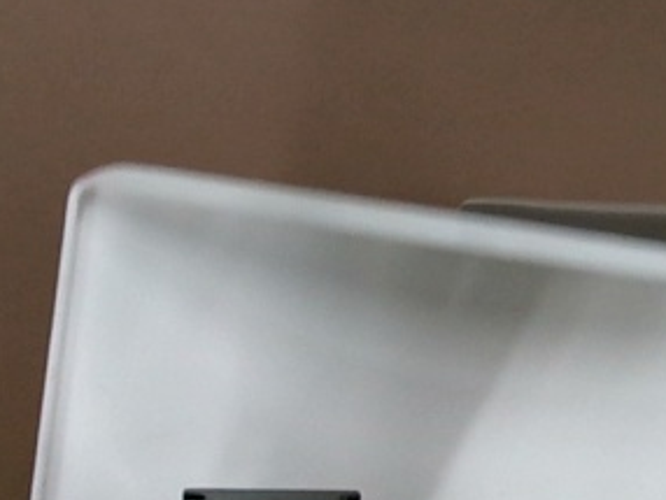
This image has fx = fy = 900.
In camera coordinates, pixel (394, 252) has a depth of 19 cm.
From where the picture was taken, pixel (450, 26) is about 41 cm away.
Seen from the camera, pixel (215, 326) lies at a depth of 19 cm.
